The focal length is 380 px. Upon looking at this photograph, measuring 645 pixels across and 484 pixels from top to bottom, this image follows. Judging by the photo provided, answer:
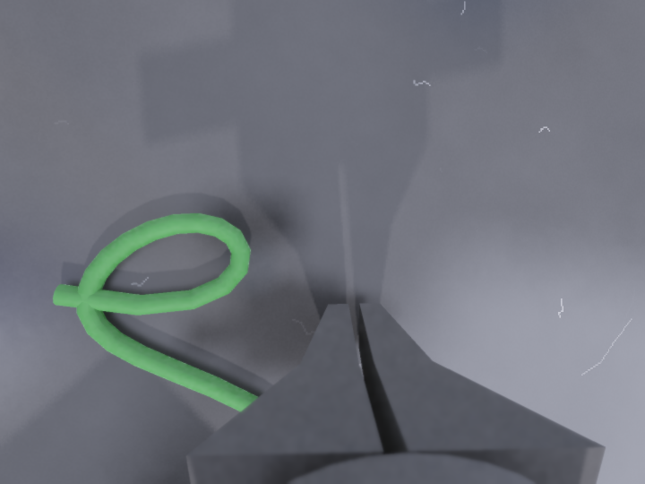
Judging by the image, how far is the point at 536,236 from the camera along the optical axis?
14.6 cm

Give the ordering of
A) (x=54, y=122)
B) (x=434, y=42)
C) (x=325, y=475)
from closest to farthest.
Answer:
(x=325, y=475)
(x=54, y=122)
(x=434, y=42)

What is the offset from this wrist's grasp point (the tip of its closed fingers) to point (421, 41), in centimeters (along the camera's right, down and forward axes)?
(2.4, -10.0, 0.4)

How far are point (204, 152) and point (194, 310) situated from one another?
0.170 ft

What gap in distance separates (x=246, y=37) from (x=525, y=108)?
10.4 centimetres

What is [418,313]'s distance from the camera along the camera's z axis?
5.47 inches

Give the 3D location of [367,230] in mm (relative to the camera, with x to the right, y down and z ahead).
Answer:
(16, -4, 134)

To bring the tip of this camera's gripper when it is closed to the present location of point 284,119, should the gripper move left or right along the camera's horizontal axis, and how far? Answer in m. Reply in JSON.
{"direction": "left", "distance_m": 0.024}

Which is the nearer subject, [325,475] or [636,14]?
[325,475]

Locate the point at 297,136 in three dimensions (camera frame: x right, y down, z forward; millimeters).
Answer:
(-8, -36, 128)

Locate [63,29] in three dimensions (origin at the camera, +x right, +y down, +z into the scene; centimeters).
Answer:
(-7.8, -6.4, 11.4)

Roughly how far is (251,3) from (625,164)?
15.4 cm

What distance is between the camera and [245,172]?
12.6cm

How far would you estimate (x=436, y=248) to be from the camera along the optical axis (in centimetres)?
13.9

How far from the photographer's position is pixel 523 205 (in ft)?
0.474

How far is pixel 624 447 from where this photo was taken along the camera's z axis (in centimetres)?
15.8

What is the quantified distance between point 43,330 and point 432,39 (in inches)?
6.33

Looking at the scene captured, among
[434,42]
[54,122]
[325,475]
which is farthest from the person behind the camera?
[434,42]

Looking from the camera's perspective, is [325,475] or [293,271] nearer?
[325,475]

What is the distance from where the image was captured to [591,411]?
154 millimetres

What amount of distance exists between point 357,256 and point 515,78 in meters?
0.089

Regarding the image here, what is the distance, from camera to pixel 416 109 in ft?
0.444

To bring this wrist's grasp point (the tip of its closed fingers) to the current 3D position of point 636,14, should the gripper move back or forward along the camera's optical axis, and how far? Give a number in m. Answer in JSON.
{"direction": "forward", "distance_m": 0.019}

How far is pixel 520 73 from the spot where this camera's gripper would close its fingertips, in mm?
112

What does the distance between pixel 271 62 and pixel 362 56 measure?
3.1 cm

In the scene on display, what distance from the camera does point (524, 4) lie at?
0.141 metres
